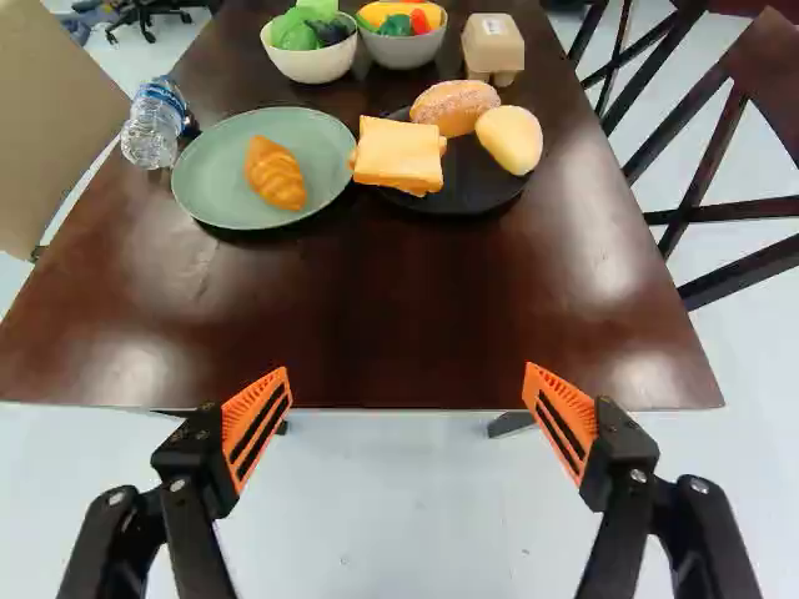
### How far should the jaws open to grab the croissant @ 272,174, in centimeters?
9.0

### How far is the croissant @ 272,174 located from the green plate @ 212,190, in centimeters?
10.6

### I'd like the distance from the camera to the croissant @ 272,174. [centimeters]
37.5

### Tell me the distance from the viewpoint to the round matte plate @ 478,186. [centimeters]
40.9

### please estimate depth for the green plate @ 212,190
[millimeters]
411

